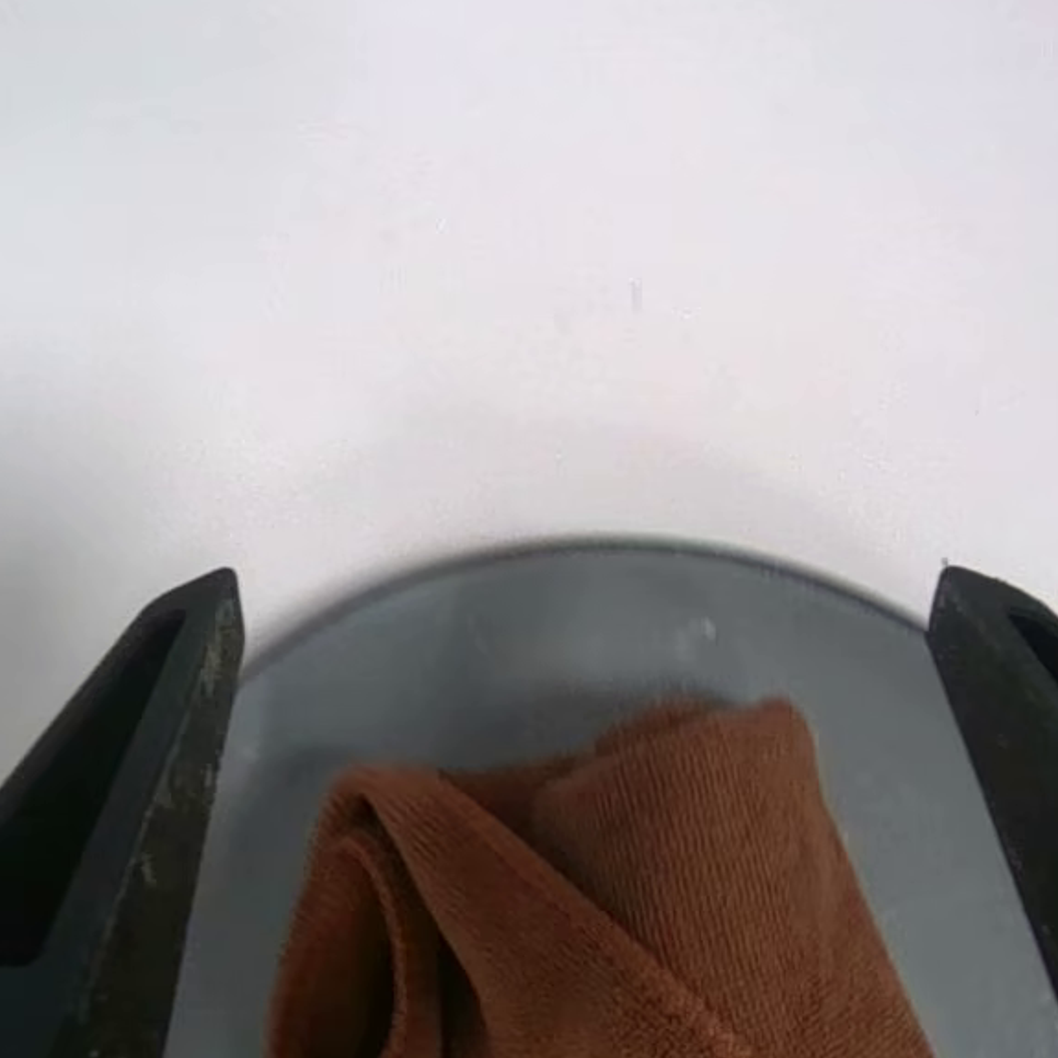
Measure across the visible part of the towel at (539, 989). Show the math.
Real size: about 10.8 cm
Edge pixels: (274, 994), (898, 983)
Size in pixels = sqrt((898 - 274)^2 + (994 - 983)^2) = 624 px
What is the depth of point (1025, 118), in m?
0.271
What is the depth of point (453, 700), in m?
0.245
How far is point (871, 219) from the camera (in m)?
0.272
